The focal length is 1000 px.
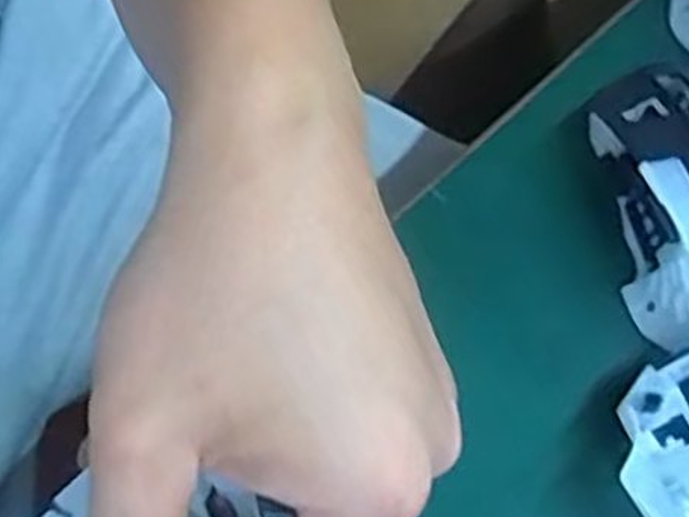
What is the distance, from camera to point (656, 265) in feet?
1.11

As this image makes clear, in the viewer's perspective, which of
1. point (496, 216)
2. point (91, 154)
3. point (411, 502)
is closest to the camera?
point (411, 502)

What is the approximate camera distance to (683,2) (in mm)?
388

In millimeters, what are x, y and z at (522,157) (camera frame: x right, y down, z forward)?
(68, -38, 384)

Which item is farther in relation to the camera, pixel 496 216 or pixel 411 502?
pixel 496 216

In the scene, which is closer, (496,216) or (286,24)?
(286,24)

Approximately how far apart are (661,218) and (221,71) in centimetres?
16.4

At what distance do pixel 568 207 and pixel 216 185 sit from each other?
18.4cm

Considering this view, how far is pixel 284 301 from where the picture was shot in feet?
0.70

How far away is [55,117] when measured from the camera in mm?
437

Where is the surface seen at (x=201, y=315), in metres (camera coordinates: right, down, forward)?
(-0.030, 0.012, 0.212)

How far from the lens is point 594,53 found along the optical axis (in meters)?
0.40

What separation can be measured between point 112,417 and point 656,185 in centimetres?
19.3

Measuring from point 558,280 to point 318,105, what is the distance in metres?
0.15

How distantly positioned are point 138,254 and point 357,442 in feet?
0.21

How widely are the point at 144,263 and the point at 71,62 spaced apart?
260 mm

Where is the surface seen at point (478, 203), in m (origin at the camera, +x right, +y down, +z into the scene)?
(0.051, -0.021, 0.385)

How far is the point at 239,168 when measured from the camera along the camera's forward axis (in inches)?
8.70

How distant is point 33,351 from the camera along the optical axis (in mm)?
430

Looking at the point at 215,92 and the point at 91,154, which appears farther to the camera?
the point at 91,154

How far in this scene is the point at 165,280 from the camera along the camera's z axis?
0.704 ft

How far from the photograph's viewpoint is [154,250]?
217 mm

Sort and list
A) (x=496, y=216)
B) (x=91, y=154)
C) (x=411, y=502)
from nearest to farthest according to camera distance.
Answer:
1. (x=411, y=502)
2. (x=496, y=216)
3. (x=91, y=154)
